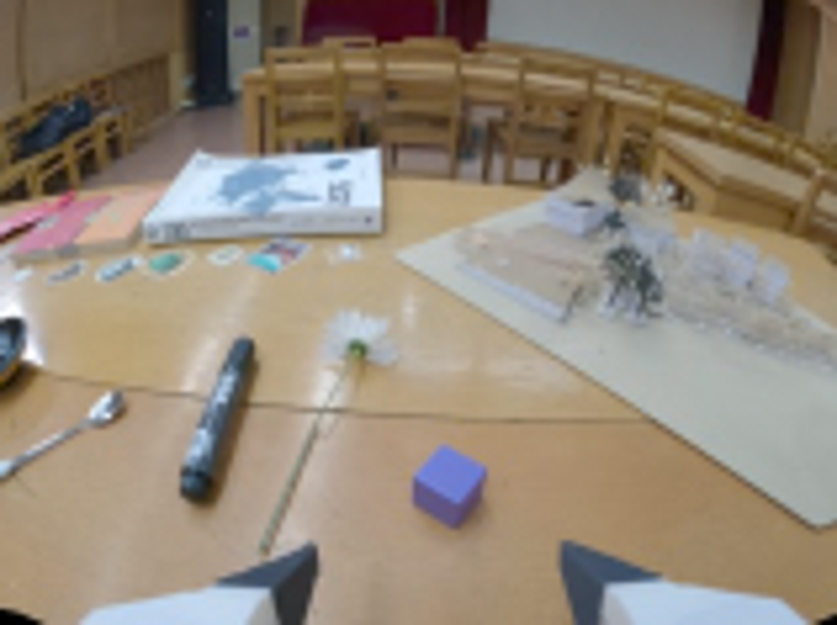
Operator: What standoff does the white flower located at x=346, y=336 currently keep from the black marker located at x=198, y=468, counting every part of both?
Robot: 51 mm
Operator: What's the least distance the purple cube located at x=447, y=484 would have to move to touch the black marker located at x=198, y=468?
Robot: 115 mm
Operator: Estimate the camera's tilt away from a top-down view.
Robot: 54 deg
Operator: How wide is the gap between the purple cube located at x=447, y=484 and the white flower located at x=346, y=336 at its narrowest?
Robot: 105 mm
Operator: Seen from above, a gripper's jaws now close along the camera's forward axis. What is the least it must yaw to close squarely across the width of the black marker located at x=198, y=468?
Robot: 90 deg
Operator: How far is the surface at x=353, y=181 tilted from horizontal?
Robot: 2 deg
